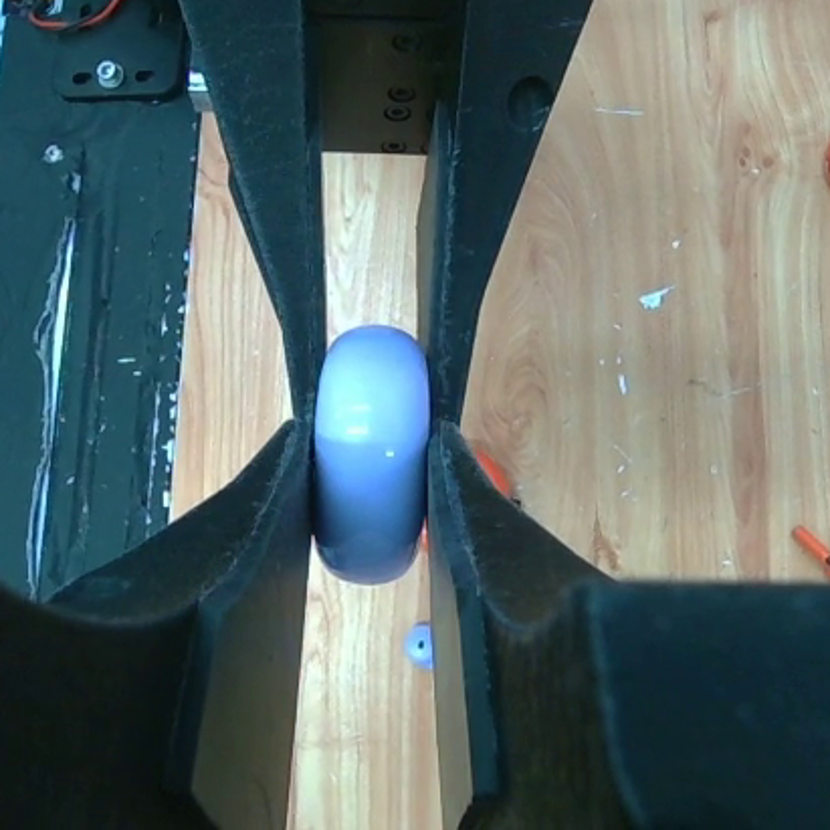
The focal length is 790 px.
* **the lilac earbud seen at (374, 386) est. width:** 18 mm
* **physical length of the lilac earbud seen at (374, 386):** 45 mm
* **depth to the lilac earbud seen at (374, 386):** 133 mm
